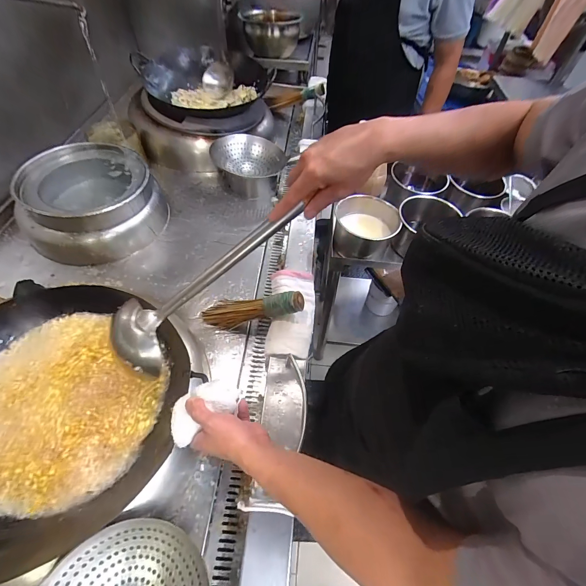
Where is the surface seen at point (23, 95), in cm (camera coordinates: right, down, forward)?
(-91.5, -67.8, 107.0)

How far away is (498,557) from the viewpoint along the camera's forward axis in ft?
0.716

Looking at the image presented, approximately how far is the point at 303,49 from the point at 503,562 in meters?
2.066

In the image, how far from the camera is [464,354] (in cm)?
20.5

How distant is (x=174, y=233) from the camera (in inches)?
38.05

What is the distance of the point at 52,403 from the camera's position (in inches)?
22.10

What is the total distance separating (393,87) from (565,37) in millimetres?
1165

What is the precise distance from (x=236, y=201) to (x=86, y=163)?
0.441 meters

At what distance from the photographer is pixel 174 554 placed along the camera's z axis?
0.505 metres

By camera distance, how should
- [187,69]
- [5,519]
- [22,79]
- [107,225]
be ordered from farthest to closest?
[187,69] > [22,79] > [107,225] > [5,519]

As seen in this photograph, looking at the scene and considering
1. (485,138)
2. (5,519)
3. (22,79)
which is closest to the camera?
(485,138)

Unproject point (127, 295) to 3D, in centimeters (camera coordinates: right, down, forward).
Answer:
(-34.2, 0.4, 64.6)

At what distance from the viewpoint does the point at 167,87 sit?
120.6 centimetres

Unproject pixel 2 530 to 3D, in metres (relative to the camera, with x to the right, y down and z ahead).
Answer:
(-0.410, 0.336, 0.457)

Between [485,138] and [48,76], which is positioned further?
[48,76]

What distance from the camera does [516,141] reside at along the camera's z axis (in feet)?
1.211

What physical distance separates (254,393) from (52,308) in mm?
447

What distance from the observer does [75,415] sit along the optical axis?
21.69 inches

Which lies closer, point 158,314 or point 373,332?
point 158,314

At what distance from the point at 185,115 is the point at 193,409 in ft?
3.386

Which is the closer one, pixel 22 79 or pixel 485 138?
pixel 485 138

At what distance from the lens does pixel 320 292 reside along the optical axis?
5.851ft

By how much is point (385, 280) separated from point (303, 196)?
86.5 cm
